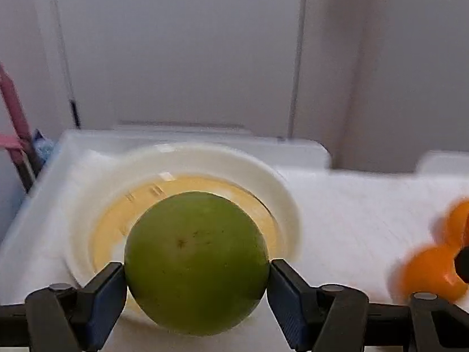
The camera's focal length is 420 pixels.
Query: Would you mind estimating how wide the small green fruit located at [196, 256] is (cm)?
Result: It's about 4.8cm across.
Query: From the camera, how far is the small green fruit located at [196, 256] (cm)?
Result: 13.0cm or so.
